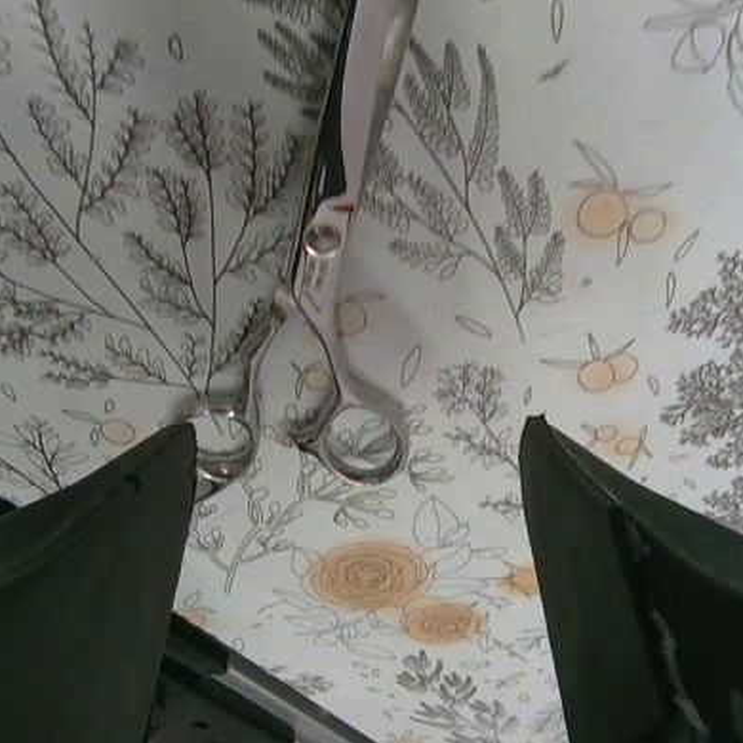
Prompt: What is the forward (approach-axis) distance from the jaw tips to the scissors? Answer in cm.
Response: approximately 4.3cm

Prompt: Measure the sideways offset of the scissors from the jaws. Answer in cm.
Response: 0.3cm to the right

